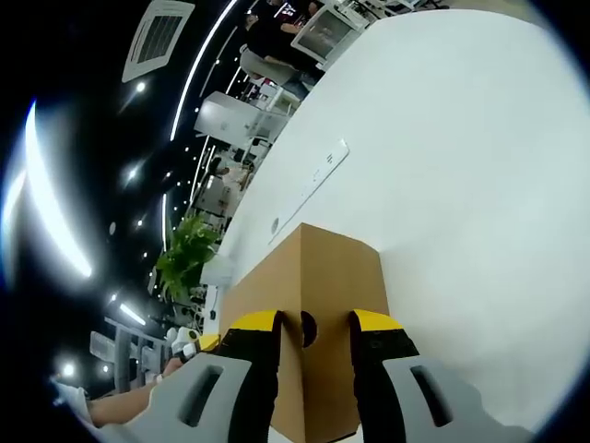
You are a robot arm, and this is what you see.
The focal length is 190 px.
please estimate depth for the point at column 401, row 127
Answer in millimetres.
203
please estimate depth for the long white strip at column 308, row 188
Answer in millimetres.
371
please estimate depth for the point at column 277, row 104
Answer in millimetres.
2544
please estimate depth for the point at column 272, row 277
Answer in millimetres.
146
